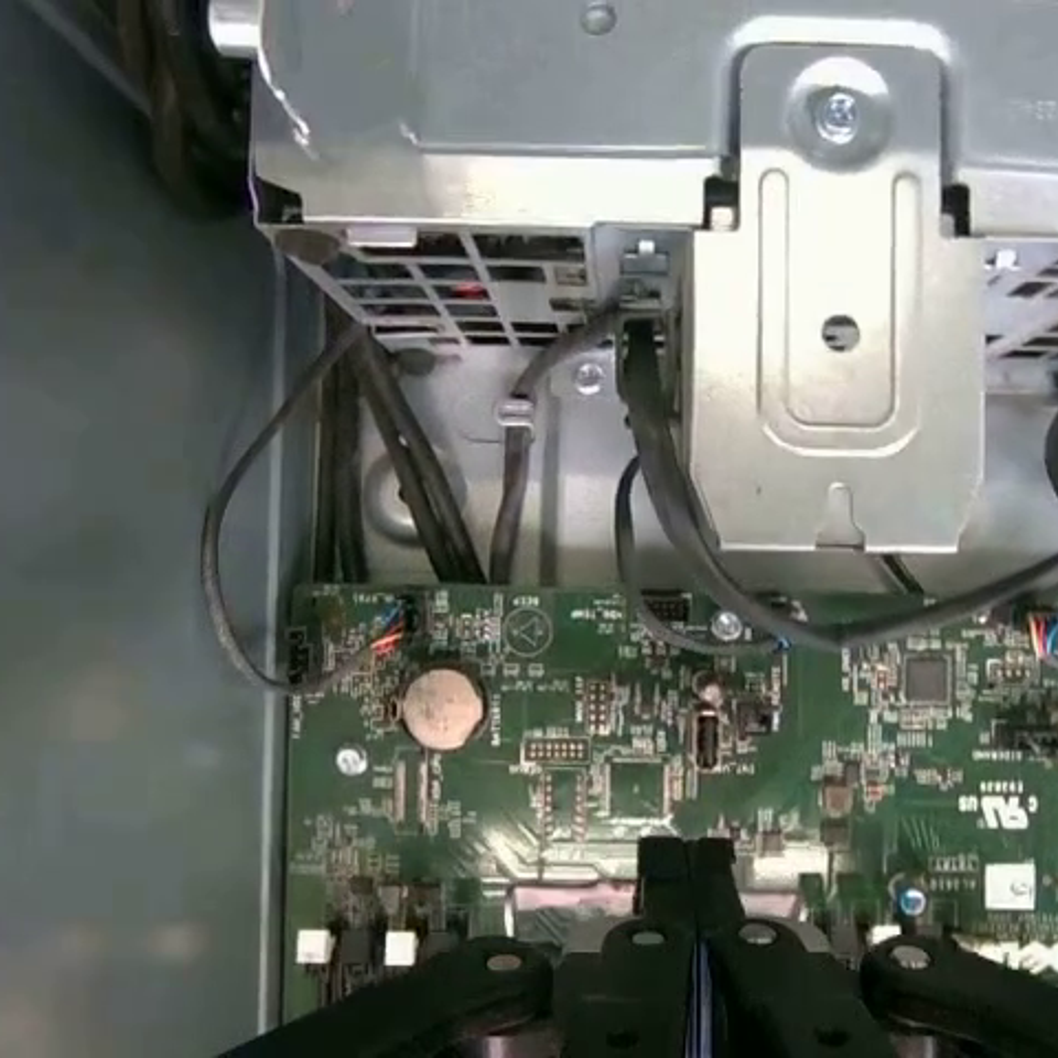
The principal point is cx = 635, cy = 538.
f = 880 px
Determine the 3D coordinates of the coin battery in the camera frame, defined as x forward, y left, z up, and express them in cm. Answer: [21.5, 4.7, -4.1]
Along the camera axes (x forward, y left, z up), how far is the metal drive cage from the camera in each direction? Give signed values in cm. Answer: [14.4, -3.2, 3.4]
